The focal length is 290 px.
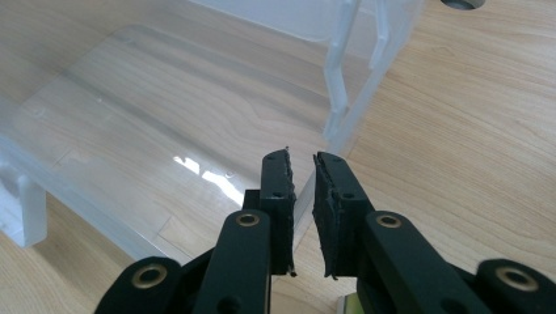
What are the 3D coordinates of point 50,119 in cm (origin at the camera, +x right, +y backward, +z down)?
(-22.0, -27.4, -3.6)

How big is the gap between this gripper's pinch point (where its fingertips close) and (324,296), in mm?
111

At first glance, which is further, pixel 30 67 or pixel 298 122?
pixel 30 67

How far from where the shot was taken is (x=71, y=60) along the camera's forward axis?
316 millimetres

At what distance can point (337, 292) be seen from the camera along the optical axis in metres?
0.183

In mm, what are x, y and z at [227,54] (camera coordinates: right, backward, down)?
(-53, -303, -109)

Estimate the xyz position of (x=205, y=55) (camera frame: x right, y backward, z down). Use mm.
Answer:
(-77, -303, -108)

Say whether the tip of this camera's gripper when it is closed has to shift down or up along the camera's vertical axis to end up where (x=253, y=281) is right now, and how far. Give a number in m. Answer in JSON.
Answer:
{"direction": "down", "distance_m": 0.017}

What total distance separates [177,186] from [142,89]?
121 millimetres

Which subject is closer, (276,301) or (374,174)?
(276,301)

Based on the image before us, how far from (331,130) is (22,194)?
20.6 centimetres

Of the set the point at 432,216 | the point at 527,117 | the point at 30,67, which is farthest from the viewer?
the point at 30,67

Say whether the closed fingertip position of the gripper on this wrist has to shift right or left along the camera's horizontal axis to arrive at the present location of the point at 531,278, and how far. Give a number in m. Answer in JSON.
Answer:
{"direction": "right", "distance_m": 0.040}

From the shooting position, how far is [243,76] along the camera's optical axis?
0.284m

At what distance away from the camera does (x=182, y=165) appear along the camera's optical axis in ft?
0.781

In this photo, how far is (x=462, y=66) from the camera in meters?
0.273

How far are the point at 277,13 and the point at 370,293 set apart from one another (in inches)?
12.42

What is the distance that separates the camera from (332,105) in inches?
10.02

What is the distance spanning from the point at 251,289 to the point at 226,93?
243 mm

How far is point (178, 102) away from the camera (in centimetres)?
27.3

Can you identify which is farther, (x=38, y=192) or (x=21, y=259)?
(x=21, y=259)

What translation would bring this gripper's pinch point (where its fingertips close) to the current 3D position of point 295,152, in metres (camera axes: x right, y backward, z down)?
(0.006, -0.124, -0.010)

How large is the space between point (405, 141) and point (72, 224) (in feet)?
0.897

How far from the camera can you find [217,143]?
0.246m

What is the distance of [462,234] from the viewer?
7.71 inches

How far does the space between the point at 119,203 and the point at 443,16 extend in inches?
14.71

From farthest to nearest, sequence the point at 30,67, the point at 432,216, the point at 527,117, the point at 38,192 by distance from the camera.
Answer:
the point at 30,67
the point at 527,117
the point at 432,216
the point at 38,192
